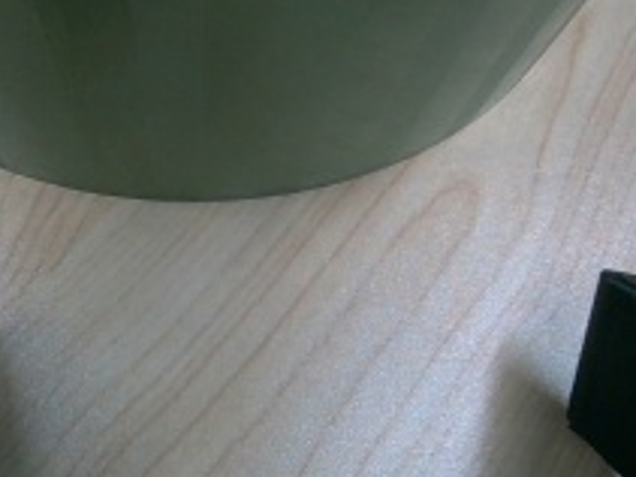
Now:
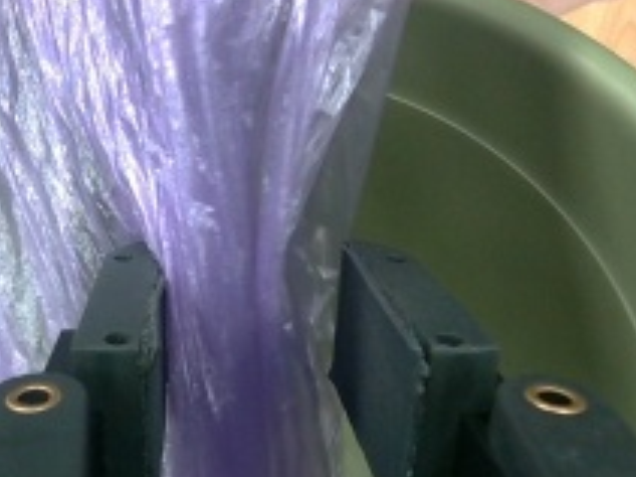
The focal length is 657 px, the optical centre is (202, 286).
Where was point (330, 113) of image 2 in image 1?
out of view
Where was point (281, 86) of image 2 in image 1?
out of view
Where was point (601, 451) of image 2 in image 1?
on the gripper
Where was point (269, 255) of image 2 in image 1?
out of view
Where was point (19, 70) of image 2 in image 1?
out of view
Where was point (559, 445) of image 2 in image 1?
on the gripper
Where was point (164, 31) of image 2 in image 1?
out of view
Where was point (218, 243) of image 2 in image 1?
out of view
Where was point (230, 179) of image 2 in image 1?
out of view
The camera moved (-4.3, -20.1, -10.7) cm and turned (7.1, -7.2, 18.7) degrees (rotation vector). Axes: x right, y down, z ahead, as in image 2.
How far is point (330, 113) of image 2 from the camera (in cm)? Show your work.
In image 1: out of view, so can't triangulate
Estimated depth ~ 10.0 cm
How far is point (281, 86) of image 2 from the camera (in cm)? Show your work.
In image 1: out of view, so can't triangulate
Estimated depth ~ 10.2 cm
